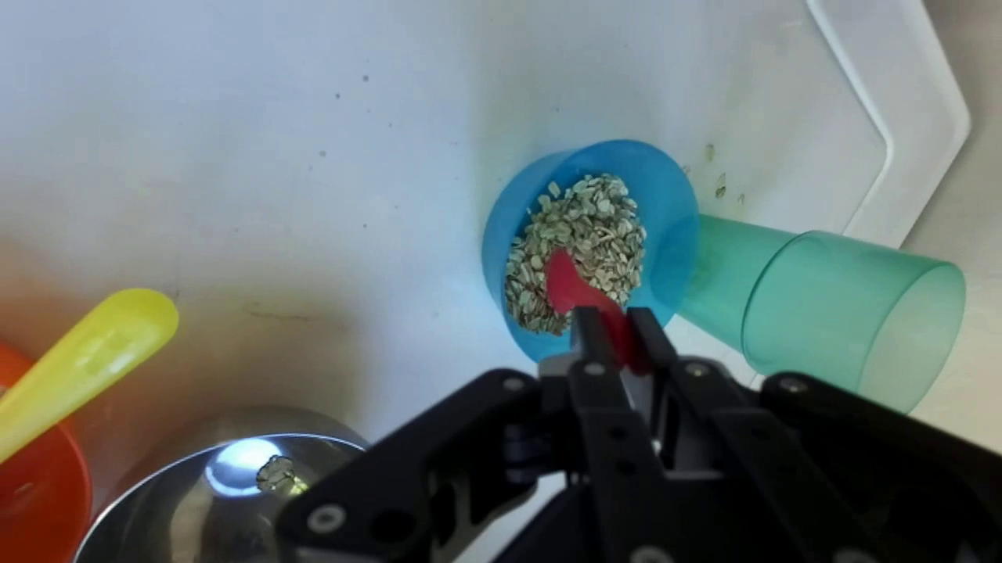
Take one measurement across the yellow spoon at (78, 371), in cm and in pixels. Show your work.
Physical span: about 2.0 cm
Edge pixels: (57, 342), (95, 395)
Apparent span = sqrt((95 - 57)^2 + (395 - 342)^2) = 65 px
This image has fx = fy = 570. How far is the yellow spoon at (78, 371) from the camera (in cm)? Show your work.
Distance from the camera = focal length * physical span / apparent span = 570 * 2.0 / 65 = 17.5 cm
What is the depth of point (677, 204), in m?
0.319
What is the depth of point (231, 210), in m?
0.235
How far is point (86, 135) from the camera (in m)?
0.206
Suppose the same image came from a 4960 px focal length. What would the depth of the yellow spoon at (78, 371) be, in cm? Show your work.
Distance from the camera = focal length * physical span / apparent span = 4960 * 2.0 / 65 = 152.6 cm
